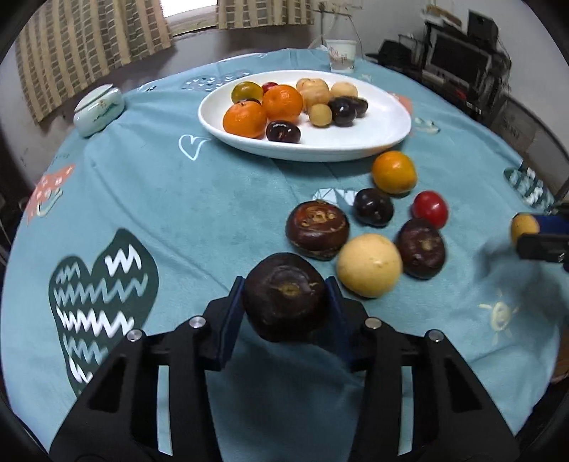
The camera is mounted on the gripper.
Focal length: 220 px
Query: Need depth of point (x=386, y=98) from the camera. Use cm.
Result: 24.4 centimeters
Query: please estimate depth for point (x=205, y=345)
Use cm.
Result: 6.7 centimeters
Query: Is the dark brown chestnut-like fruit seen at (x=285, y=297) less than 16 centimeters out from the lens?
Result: Yes
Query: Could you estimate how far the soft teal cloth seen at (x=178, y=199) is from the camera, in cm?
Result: 17.3 centimeters
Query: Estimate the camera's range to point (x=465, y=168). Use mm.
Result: 194 millimeters
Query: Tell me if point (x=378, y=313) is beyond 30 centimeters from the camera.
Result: No
